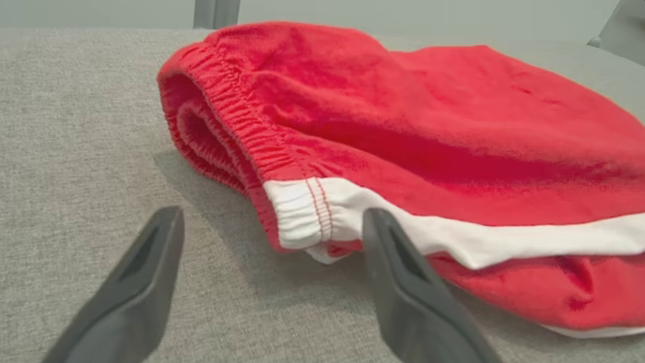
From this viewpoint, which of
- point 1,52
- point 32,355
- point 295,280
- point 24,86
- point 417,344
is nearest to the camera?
point 417,344

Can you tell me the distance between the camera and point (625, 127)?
0.237 meters

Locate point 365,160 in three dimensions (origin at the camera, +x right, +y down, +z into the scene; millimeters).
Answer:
(16, -8, 168)

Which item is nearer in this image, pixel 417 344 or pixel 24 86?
pixel 417 344

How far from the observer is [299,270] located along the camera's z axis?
175 mm

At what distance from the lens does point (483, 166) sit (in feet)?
0.635

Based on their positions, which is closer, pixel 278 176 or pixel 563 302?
pixel 278 176

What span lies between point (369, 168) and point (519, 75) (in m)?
0.126

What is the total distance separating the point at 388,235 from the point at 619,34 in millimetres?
2813

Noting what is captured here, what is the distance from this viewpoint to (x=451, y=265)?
170 millimetres

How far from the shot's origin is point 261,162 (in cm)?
14.5

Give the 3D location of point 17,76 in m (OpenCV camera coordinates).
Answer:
(-0.171, -0.060, 0.232)

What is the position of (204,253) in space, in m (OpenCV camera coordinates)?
(-0.045, 0.028, 0.169)

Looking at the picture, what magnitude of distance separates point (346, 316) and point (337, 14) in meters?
0.687

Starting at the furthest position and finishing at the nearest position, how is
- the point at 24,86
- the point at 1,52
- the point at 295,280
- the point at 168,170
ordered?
the point at 1,52 > the point at 24,86 > the point at 168,170 > the point at 295,280

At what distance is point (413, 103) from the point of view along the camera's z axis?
0.187 meters

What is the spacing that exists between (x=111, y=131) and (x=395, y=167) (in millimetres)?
137

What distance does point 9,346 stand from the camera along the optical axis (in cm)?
12.2

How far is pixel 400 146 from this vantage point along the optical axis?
0.181 m

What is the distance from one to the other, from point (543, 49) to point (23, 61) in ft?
1.678

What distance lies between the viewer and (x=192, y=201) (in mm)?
187

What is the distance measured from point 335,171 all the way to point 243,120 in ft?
0.122

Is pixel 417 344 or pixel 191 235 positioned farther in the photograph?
pixel 191 235
